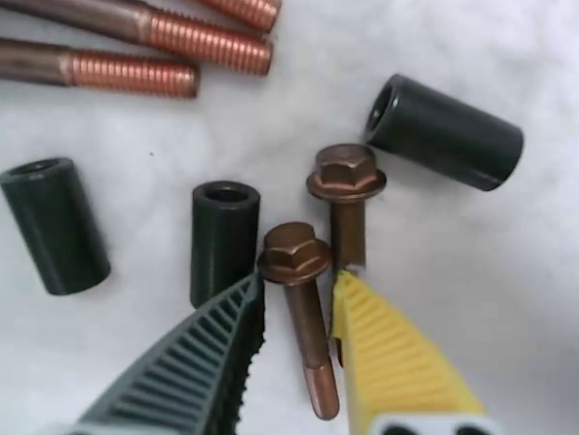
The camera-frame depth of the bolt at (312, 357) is 0.14 metres.
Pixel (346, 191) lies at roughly 0.12 metres from the camera.
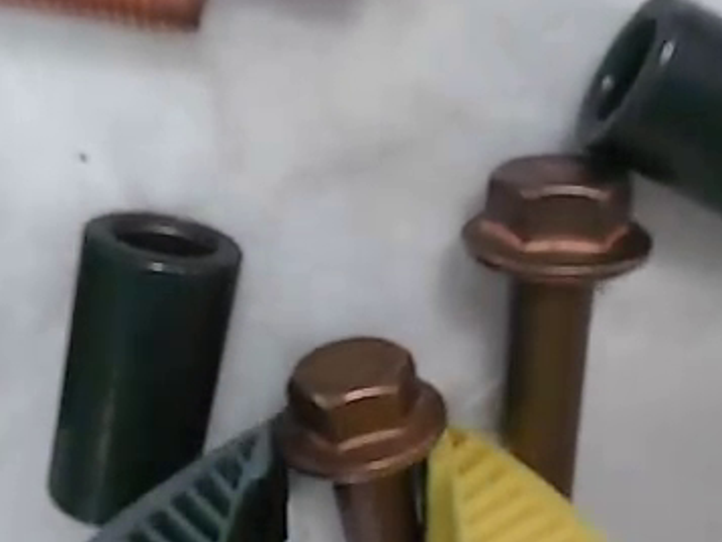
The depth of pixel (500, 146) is 0.12 metres.
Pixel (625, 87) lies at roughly 0.11 metres from the camera.
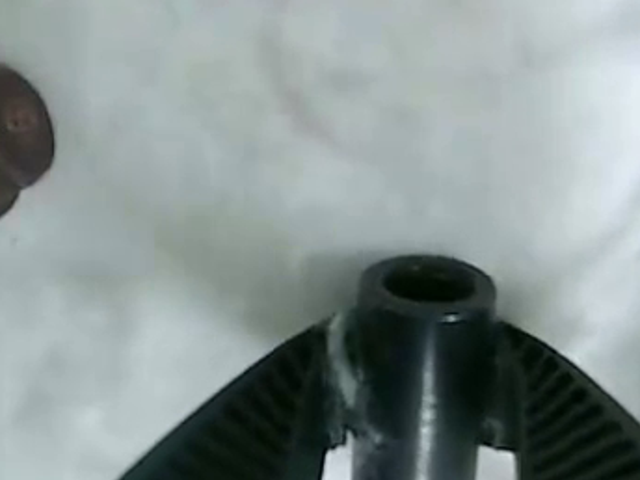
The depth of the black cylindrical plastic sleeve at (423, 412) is 0.12 metres.
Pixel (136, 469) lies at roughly 0.10 metres from the camera.
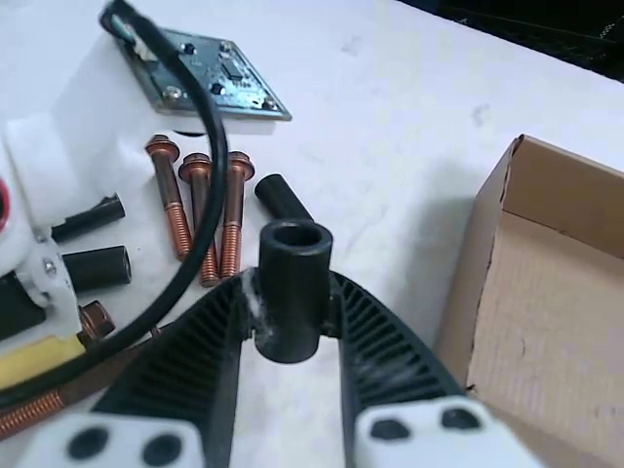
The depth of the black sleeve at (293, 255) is 0.12 metres.
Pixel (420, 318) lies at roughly 0.22 metres from the camera.
